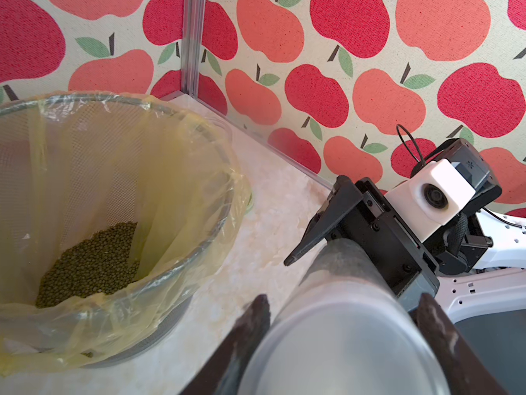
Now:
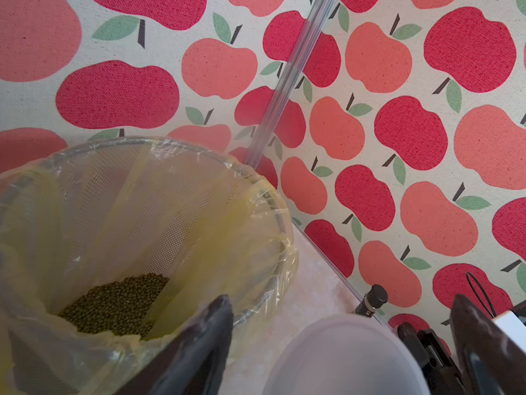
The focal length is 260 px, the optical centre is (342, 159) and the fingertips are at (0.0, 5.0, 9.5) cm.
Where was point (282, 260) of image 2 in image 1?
[230, 189]
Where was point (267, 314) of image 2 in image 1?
[226, 237]
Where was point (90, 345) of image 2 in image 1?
[52, 316]
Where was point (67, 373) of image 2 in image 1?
[41, 341]
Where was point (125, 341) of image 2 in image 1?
[89, 301]
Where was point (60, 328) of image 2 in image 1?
[14, 313]
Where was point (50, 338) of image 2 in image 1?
[8, 322]
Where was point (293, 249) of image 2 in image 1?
[239, 176]
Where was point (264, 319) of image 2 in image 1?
[225, 241]
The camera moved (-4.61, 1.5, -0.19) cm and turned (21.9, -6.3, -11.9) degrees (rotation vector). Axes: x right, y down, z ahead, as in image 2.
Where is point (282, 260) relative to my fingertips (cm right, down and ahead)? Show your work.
Same point in image 1: (230, 189)
Lens distortion: small
Without the rotation = (230, 189) rotated by (-21.9, 6.3, 11.9) degrees = (238, 271)
Disparity in x = 238 - 282 = -44 px
Pixels from centre = 238 - 342 = -104 px
Depth = (focal length * move right - pixels from centre * move ahead) / disparity = (260 * (-4.61) - (-104) * (-0.19)) / (-44) = (-1198.6 - 19.76) / (-44) = -1218.36 / (-44) = 27.7 cm
Right of the camera ~ -6.5 cm
Down from the camera ~ 10.1 cm
Offset = (right, down, depth) - fingertips = (-6.5, 10.1, 27.7) - (0.0, 5.0, 9.5) = (-6.5, 5.1, 18.2) cm
Between the fingers? no
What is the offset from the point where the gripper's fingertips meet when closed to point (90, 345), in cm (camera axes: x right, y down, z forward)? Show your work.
Same point in image 1: (52, 316)
Lens distortion: small, but non-square pixels can throw off triangulation
Depth by eye ~ 15.3 cm
Right of the camera ~ -14.9 cm
Down from the camera ~ 10.3 cm
Offset = (right, down, depth) - fingertips = (-14.9, 10.3, 15.3) - (0.0, 5.0, 9.5) = (-14.9, 5.3, 5.8) cm
Between the fingers? no
